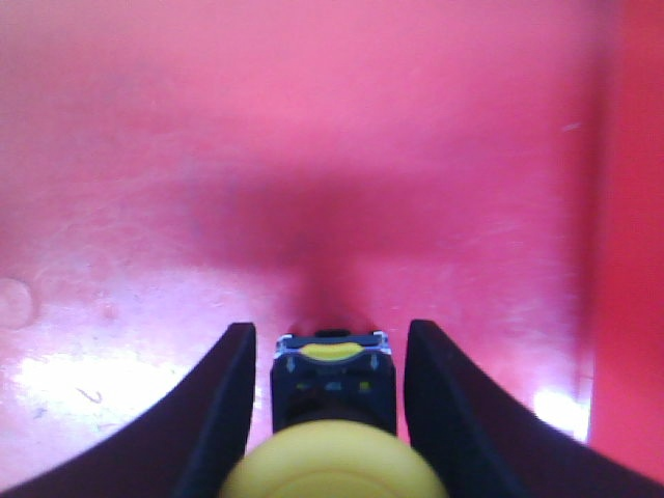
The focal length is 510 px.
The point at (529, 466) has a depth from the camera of 6.5 centimeters.
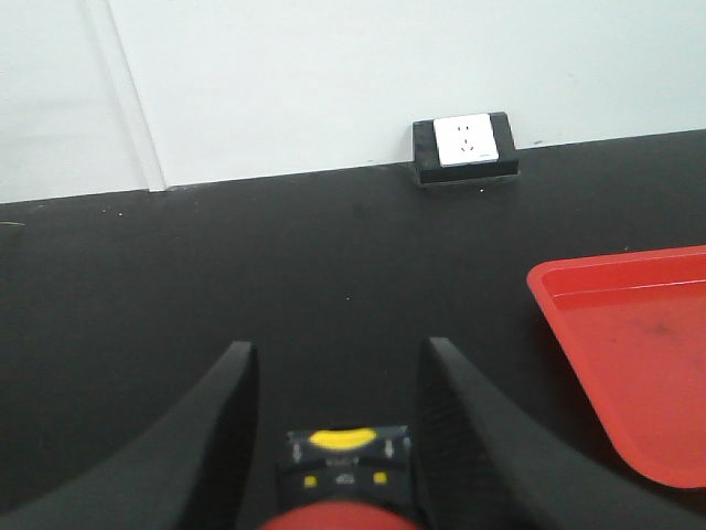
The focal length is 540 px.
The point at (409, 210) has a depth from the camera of 77.2 centimeters.
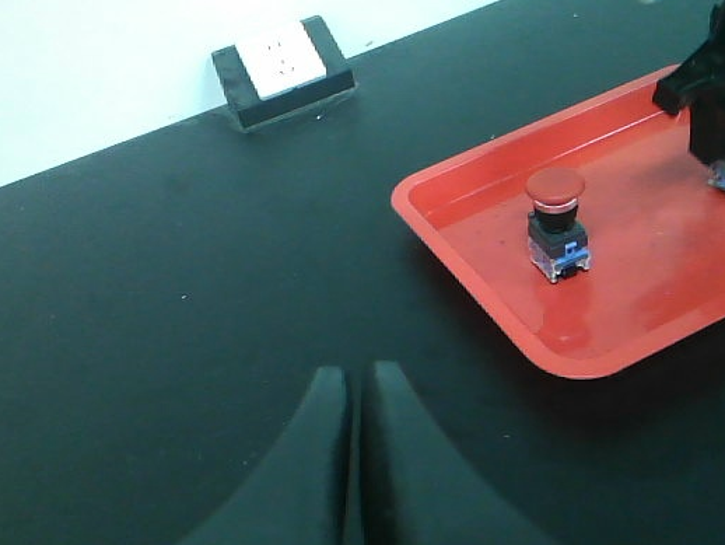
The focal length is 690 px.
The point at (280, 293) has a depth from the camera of 56.0 centimeters.
